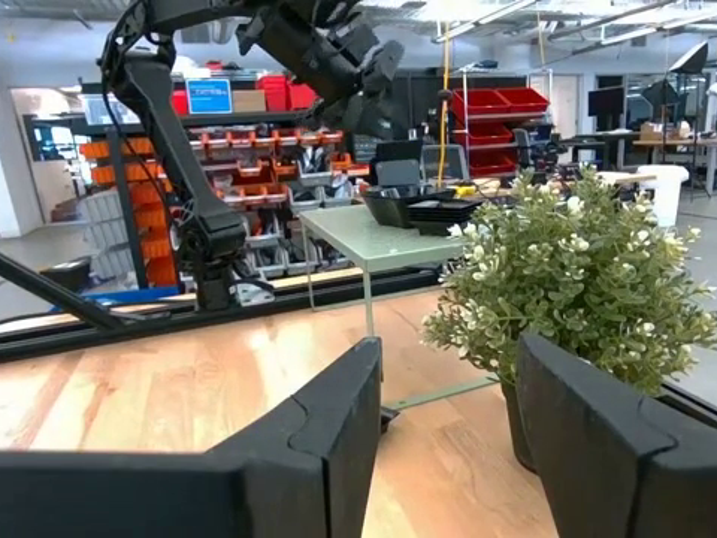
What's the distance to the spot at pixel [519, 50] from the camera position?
It's about 4.722 metres away.

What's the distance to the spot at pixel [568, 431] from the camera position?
It's about 0.076 metres away.

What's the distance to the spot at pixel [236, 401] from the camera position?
It's about 0.510 metres away.

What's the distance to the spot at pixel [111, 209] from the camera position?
It's about 2.577 metres away.

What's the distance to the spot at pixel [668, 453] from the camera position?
It's about 0.055 metres away.

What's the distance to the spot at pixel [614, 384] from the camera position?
It's about 0.076 metres away.

